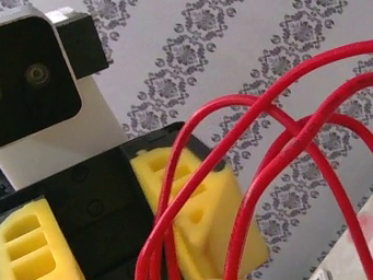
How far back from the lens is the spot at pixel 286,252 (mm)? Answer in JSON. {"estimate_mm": 731}
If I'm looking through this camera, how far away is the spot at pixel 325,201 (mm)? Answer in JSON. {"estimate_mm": 700}
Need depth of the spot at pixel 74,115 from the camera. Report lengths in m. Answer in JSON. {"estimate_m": 0.175}
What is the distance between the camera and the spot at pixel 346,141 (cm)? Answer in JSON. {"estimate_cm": 67.0}
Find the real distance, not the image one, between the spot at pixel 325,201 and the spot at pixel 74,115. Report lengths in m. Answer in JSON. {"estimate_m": 0.603}
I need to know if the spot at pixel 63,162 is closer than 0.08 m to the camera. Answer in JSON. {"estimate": false}
